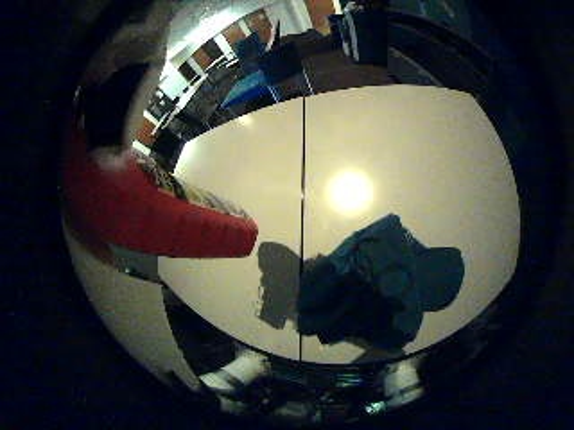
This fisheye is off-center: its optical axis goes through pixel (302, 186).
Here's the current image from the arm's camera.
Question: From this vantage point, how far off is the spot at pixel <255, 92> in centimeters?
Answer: 137.5

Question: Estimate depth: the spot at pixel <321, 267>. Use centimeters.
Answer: 20.3

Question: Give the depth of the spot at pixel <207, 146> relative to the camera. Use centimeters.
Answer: 62.8

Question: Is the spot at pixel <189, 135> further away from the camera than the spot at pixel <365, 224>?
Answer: yes

